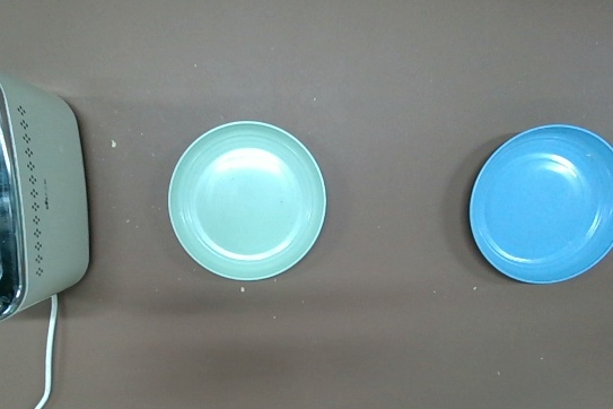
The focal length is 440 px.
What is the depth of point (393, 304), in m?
0.589
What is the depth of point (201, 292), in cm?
59.4
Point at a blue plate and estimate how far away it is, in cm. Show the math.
Pixel: (541, 203)
Endpoints: (541, 127), (541, 283)
Span in the image = 283 - 127 = 156 px
Real span ≈ 19.4 cm
Distance = focal length · real span / span in the image = 440 · 19.4 / 156 = 54.7 cm
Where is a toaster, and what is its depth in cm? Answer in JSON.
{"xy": [22, 128], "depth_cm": 41.8}
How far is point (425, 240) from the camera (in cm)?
57.3
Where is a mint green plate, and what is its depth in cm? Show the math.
Pixel: (247, 199)
Endpoints: (247, 121), (247, 279)
Span in the image = 279 - 121 = 158 px
Real span ≈ 19.8 cm
Distance = focal length · real span / span in the image = 440 · 19.8 / 158 = 55.1 cm
